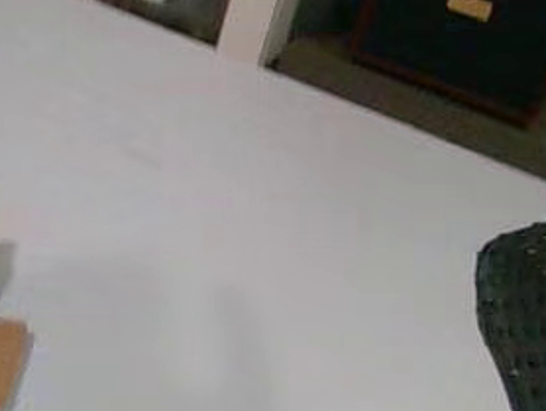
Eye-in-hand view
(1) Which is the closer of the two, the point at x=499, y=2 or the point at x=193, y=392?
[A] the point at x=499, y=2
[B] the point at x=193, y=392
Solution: B
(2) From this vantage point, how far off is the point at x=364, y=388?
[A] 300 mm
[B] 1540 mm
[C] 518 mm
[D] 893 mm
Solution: A
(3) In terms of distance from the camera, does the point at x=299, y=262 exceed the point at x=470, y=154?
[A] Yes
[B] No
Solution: B
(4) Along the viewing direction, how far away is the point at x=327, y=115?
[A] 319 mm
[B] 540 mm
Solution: B
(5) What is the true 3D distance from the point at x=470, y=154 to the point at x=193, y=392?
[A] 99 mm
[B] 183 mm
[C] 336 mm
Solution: C
